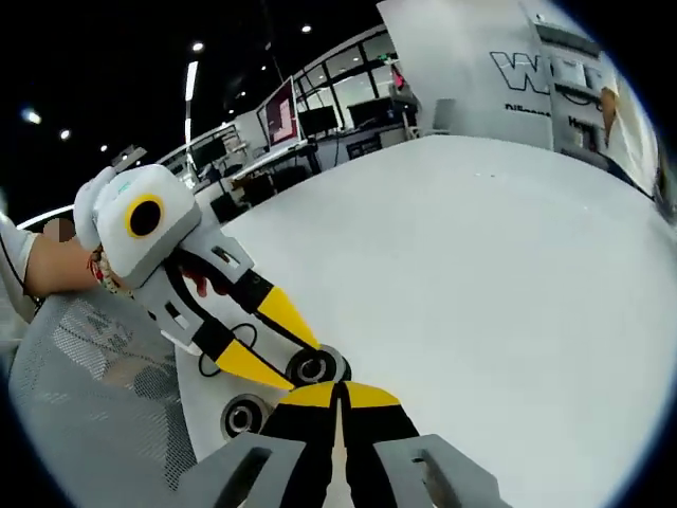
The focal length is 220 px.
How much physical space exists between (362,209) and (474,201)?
0.18m

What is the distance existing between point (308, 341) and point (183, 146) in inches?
231.77

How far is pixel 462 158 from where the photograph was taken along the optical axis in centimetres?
47.8

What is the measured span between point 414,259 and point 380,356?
0.364 feet

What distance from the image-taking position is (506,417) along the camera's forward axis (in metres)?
0.08

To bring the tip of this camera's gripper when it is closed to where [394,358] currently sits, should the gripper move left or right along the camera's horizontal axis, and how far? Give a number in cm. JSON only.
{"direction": "right", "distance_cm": 3.3}

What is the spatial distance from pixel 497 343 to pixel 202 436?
23.7 cm

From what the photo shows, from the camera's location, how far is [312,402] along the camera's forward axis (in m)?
0.08

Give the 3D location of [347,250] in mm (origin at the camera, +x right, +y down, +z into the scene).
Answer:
(9, -27, 266)

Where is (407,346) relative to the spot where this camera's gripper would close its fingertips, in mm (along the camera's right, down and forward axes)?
(44, -10, 23)

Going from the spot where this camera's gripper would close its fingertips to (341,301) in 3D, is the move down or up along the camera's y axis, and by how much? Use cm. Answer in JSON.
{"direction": "up", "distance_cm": 3.6}

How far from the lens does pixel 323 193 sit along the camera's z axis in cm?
48.1

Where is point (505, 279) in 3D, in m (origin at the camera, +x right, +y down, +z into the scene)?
(0.148, 0.006, 0.161)

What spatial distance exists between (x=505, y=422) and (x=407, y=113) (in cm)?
264.2

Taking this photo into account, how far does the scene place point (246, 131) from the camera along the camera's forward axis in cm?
420.9

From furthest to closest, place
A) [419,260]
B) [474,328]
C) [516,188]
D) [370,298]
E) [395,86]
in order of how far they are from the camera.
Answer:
[395,86] > [516,188] > [419,260] > [370,298] > [474,328]

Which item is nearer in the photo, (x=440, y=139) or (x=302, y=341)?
(x=302, y=341)

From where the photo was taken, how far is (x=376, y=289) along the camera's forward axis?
0.20 m

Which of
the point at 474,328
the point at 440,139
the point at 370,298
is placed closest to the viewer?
the point at 474,328

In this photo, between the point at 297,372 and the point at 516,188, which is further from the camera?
the point at 516,188

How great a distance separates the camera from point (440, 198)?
12.29 inches

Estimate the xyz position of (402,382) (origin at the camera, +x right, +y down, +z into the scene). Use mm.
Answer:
(40, 70, 128)

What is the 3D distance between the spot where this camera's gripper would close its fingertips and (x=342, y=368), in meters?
0.006

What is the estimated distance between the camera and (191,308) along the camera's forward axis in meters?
0.12

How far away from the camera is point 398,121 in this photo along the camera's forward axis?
6.596ft

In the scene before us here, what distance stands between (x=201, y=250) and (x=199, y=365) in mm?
129

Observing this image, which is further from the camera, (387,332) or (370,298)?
(370,298)
